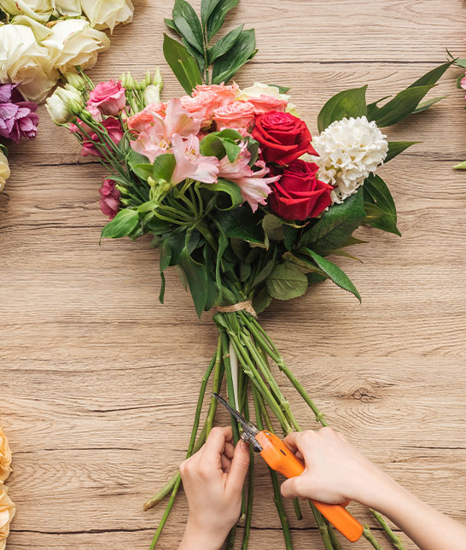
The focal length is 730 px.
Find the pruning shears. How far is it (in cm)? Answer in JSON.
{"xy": [291, 471], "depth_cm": 67.4}
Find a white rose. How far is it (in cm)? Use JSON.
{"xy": [74, 44], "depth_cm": 78.0}
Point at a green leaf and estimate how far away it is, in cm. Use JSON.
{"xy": [195, 279], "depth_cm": 70.7}
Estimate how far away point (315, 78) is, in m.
0.815
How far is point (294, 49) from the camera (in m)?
0.817
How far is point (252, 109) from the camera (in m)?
0.673
